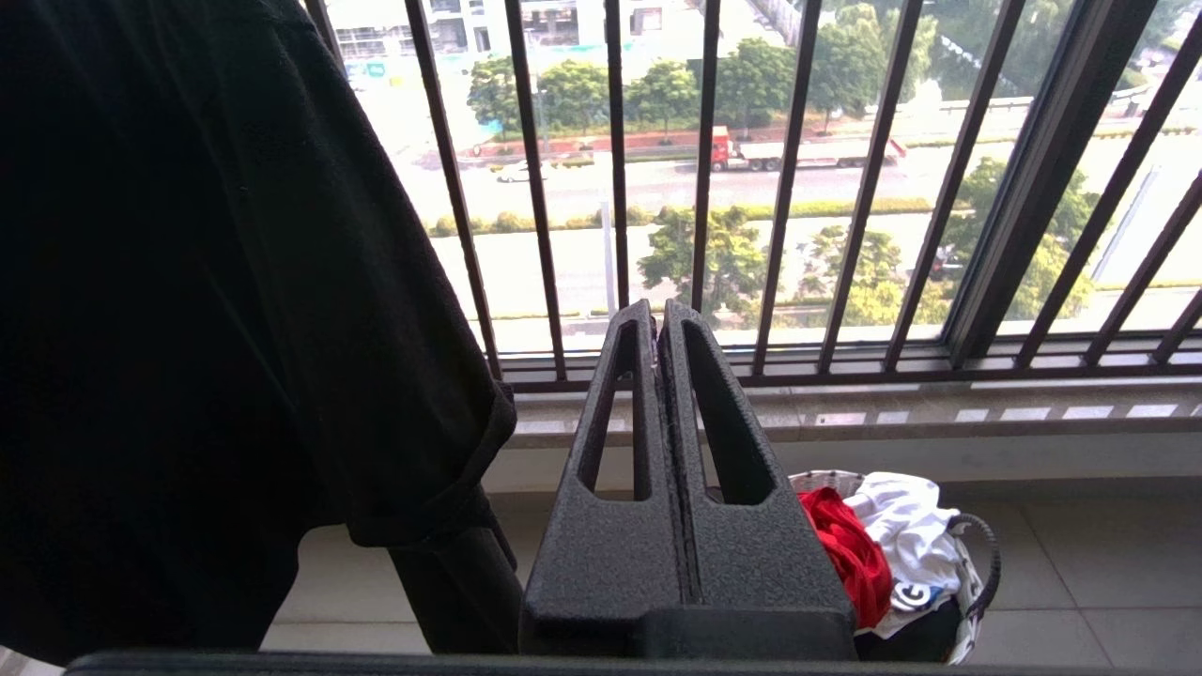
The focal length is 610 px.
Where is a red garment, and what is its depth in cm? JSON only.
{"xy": [857, 557], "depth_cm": 81.1}
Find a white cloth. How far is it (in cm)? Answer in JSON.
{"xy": [895, 500], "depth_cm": 91.2}
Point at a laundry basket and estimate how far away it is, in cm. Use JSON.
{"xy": [974, 597], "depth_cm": 81.5}
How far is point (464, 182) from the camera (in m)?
0.931
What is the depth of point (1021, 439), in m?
1.146
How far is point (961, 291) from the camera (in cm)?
110.3
